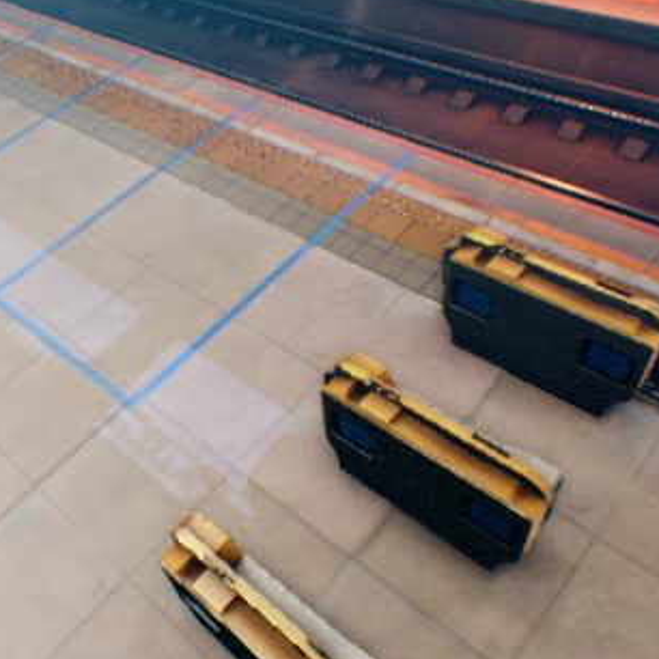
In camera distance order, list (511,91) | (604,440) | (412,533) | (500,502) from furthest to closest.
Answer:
1. (511,91)
2. (604,440)
3. (412,533)
4. (500,502)

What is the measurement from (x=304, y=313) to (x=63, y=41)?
9.47m

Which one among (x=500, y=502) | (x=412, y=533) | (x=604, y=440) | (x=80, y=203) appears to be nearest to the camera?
(x=500, y=502)

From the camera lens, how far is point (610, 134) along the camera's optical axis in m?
12.2

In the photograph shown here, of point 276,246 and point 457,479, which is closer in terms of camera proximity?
point 457,479

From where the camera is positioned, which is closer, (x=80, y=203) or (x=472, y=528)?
(x=472, y=528)

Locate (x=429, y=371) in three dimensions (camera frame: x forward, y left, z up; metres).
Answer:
(7.69, -1.02, -0.45)

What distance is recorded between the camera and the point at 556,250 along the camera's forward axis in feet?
28.9

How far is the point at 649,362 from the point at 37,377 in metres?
6.46

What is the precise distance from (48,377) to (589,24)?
1068 cm

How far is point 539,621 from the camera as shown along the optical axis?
19.6ft

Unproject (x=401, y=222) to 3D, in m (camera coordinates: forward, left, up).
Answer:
(9.32, -0.88, 1.40)

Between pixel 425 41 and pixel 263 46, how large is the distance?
3.47 metres

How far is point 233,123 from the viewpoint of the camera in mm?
11180

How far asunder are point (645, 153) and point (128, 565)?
33.1ft

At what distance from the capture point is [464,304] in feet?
24.3

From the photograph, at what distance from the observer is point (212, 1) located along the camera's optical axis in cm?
1714

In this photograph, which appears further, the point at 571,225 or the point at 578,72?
the point at 578,72

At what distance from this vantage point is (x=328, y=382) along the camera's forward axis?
647 centimetres

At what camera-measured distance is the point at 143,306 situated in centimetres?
858

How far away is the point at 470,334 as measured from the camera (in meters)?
7.61

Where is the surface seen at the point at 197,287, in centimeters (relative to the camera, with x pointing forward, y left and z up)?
(875, 175, 54)

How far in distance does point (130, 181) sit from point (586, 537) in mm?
7765
